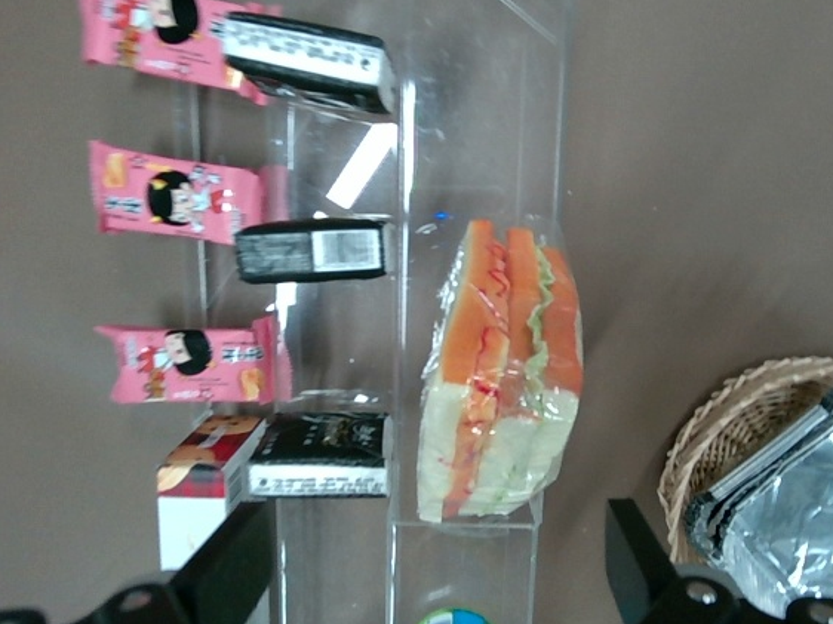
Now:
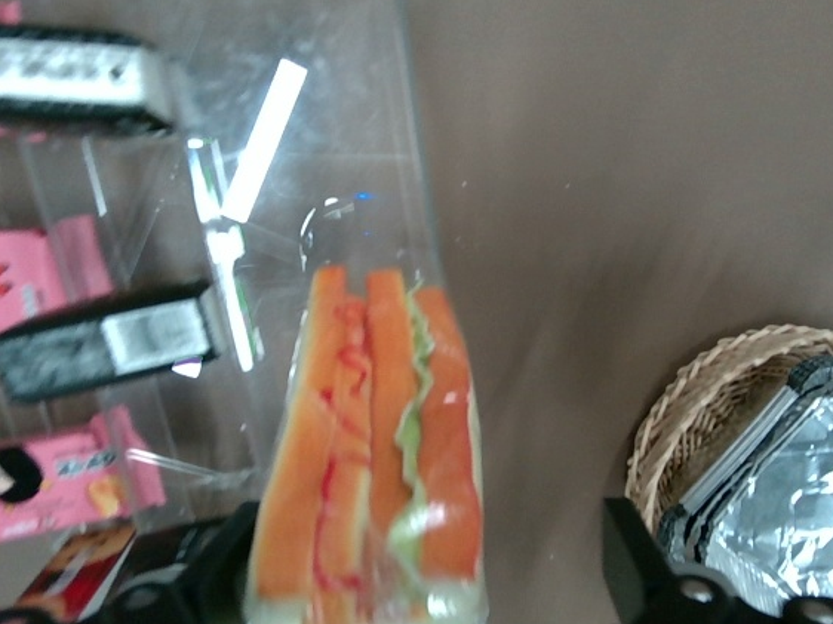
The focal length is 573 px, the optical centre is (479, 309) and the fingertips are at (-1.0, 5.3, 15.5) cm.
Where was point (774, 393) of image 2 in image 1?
[807, 411]
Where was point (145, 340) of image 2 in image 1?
[338, 252]
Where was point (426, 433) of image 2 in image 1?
[547, 324]
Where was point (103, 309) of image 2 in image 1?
[313, 224]
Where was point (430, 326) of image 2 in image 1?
[552, 268]
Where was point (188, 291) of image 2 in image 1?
[373, 223]
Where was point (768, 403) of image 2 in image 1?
[800, 418]
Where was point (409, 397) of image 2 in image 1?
[537, 304]
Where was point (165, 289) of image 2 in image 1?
[355, 220]
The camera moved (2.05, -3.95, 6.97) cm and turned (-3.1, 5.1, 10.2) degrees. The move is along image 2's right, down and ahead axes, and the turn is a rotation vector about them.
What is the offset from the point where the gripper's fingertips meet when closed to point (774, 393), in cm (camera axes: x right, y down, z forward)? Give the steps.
Same point in image 1: (807, 411)
Lens distortion: small
With the camera's turn undone = (807, 411) rotated by (3.1, -5.1, -10.2) degrees = (750, 323)
Parallax in y = 323 − 393 = -70 px
Pixels from centre = 323 − 309 = 14 px
Depth = (focal length × move down − pixels from centre × move ahead) / parallax = (573 × (-3.95) − 14 × 6.97) / (-70) = (-2263.35 − 97.58) / (-70) = -2360.93 / (-70) = 33.7 cm
Right of the camera ≈ 17.5 cm
Down from the camera ≈ 5.0 cm
From the fingertips = (right, down, depth) − fingertips = (17.5, 5.0, 33.7) − (-1.0, 5.3, 15.5) = (18.5, -0.3, 18.2) cm
Is that point where the fingertips would close? no
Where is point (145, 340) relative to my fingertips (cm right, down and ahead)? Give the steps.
Same point in image 1: (338, 252)
Lens distortion: small
With the camera's turn undone = (338, 252) rotated by (3.1, -5.1, -10.2) degrees = (271, 250)
Parallax in x = 271 − 145 = 126 px
Pixels from centre = 271 − 479 = -208 px
Depth = (focal length × move right − pixels from centre × move ahead) / parallax = (573 × 2.05 − (-208) × 6.97) / 126 = (1174.65 − (-1449.76)) / 126 = 2624.41 / 126 = 20.8 cm
Right of the camera = (x − centre x) × depth / focal length = (145 − 479) × 20.8 / 573 = -12.1 cm
Down from the camera = (y − centre y) × depth / focal length = (340 − 309) × 20.8 / 573 = 1.1 cm
From the fingertips = (right, down, depth) − fingertips = (-12.1, 1.1, 20.8) − (-1.0, 5.3, 15.5) = (-11.1, -4.2, 5.3) cm
Is that point where the fingertips would close? no
